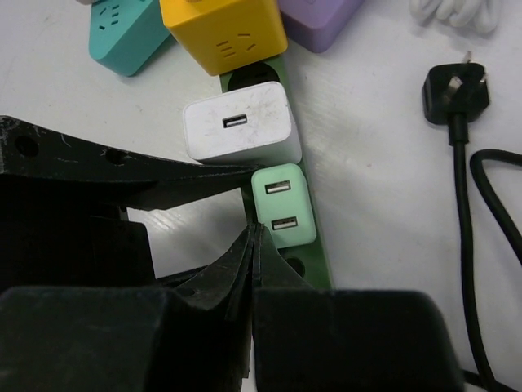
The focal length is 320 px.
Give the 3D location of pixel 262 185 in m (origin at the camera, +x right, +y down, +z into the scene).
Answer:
(-0.003, -0.004, 0.161)

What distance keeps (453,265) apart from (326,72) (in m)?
0.16

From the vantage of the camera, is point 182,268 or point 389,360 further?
point 182,268

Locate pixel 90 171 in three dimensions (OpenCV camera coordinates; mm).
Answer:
(-69, -9, 124)

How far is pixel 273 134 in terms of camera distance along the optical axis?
0.503ft

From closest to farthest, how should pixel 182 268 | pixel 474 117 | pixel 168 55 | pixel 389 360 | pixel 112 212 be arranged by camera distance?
pixel 389 360
pixel 112 212
pixel 474 117
pixel 182 268
pixel 168 55

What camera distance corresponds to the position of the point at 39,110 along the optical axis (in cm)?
29.7

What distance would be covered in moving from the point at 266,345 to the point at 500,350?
236 mm

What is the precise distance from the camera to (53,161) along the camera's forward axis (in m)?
0.11

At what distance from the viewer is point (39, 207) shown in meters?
0.12

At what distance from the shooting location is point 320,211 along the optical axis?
230 mm

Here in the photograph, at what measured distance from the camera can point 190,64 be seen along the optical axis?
266mm

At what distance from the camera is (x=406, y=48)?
9.01 inches

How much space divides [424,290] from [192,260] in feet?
0.55

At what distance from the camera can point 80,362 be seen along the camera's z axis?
30 mm

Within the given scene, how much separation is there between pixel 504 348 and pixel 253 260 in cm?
19.4

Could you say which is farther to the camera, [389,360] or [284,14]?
[284,14]
